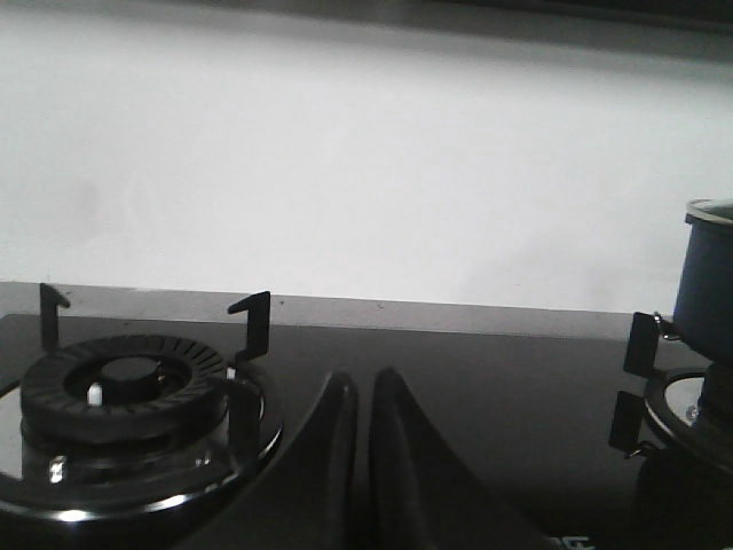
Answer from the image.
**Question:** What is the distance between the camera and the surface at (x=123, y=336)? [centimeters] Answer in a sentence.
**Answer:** Measured from the camera, the surface at (x=123, y=336) is 37.0cm away.

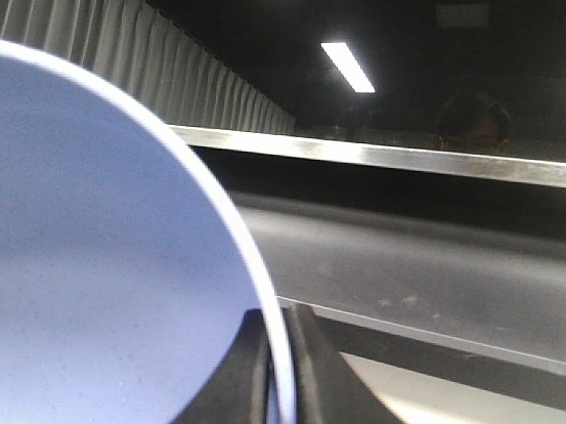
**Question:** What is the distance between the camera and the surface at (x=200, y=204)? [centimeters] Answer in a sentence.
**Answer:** Measured from the camera, the surface at (x=200, y=204) is 13.5cm away.

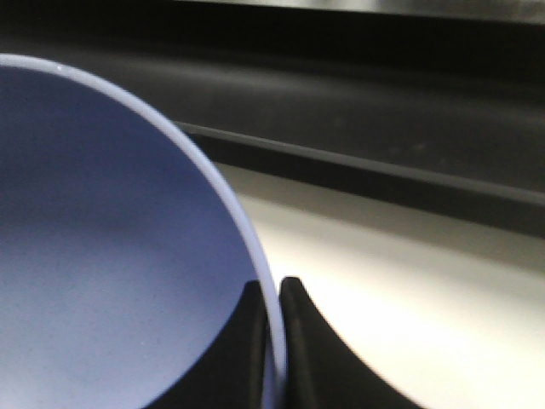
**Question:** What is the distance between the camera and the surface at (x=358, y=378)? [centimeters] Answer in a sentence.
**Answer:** Measured from the camera, the surface at (x=358, y=378) is 6.8cm away.

